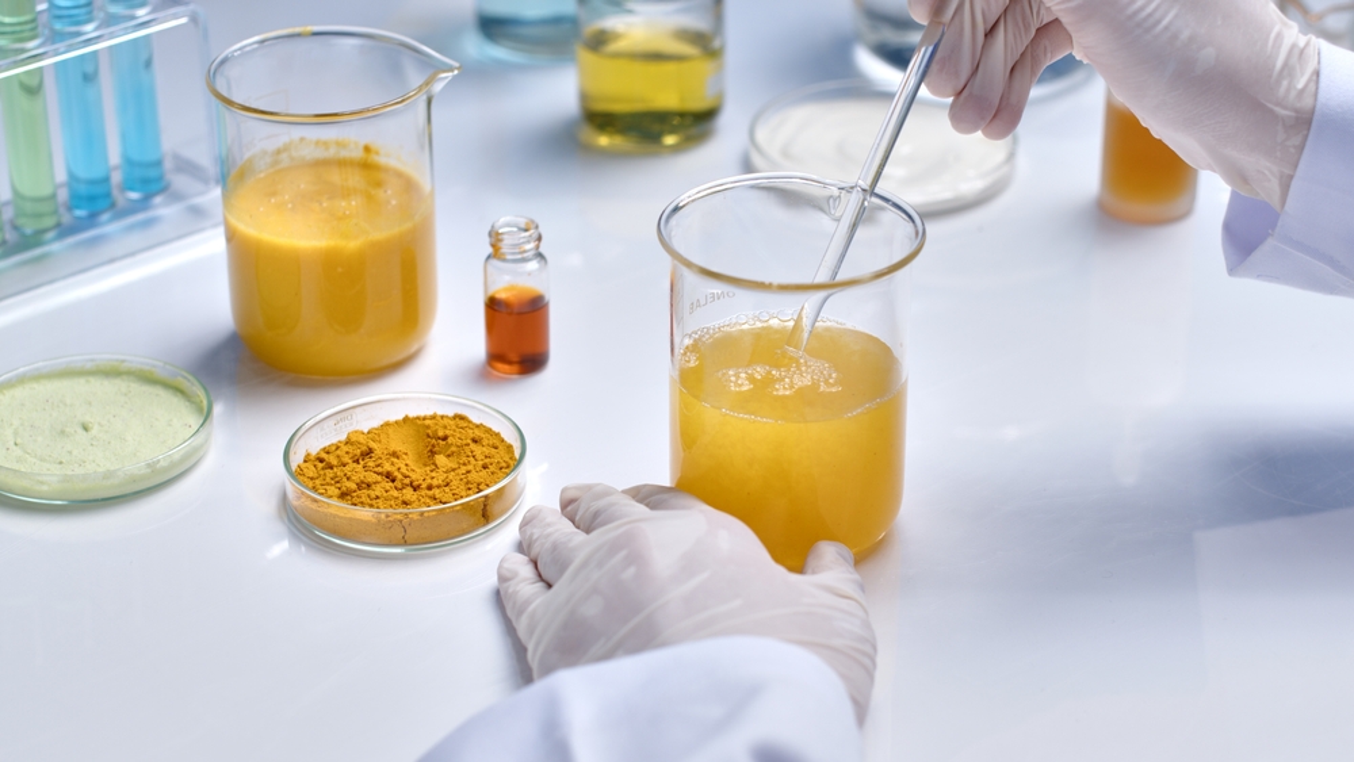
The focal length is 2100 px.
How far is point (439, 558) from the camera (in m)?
0.596
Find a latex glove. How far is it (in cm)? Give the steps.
Pixel: (674, 585)
Endpoints: (504, 561), (864, 612)
Size in pixels = √((864 - 504)² + (612 - 561)²) = 364 px
Actual size ≈ 9.3 cm
Depth = focal length × actual size / size in pixels = 2100 × 9.3 / 364 = 53.7 cm
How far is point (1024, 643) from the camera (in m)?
0.566
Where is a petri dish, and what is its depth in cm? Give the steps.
Pixel: (850, 134)
Endpoints: (753, 118), (1010, 175)
Size in pixels = √((1010 - 753)² + (175 - 118)²) = 263 px
Actual size ≈ 10.2 cm
Depth = focal length × actual size / size in pixels = 2100 × 10.2 / 263 = 81.4 cm
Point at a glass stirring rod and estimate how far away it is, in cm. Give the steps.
Pixel: (867, 180)
Endpoints: (794, 348), (940, 18)
Size in pixels = √((940 - 794)² + (348 - 18)²) = 361 px
Actual size ≈ 10.3 cm
Depth = focal length × actual size / size in pixels = 2100 × 10.3 / 361 = 59.9 cm
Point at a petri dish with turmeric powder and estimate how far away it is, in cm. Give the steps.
Pixel: (402, 474)
Endpoints: (289, 485), (524, 458)
Size in pixels = √((524 - 289)² + (485 - 458)²) = 237 px
Actual size ≈ 6.8 cm
Depth = focal length × actual size / size in pixels = 2100 × 6.8 / 237 = 60.3 cm
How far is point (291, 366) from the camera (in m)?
0.672
